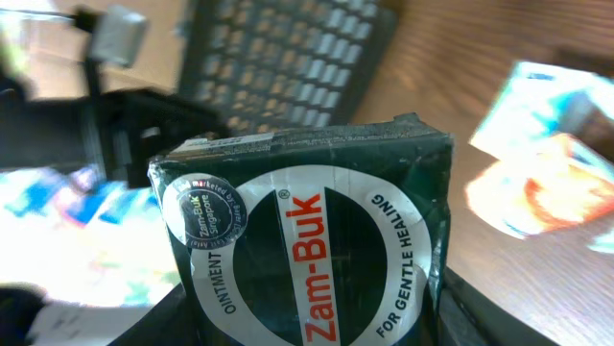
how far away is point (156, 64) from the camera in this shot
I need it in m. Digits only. 0.775
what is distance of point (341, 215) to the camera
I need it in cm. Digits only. 6.6
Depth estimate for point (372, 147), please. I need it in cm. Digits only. 6.3
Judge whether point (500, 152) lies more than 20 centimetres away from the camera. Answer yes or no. yes
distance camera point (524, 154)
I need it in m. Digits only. 0.198
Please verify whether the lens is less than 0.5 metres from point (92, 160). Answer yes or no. yes
